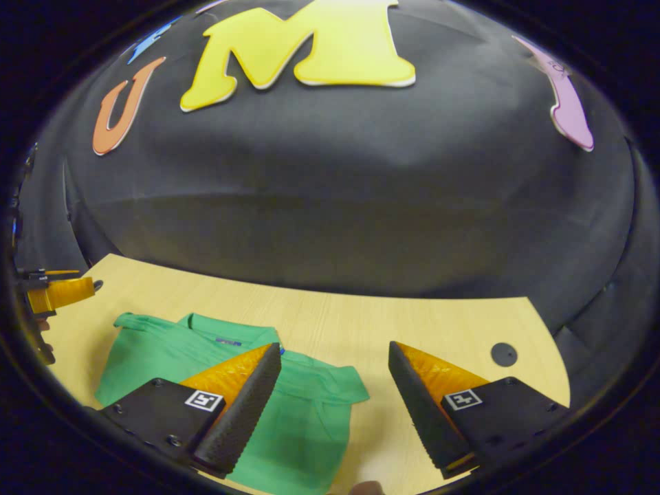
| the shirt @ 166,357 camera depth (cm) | 19.8 |
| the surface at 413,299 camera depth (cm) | 34.3 |
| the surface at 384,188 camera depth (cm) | 25.9 |
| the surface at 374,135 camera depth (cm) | 22.6 |
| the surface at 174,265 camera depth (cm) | 39.5 |
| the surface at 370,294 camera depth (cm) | 36.4 |
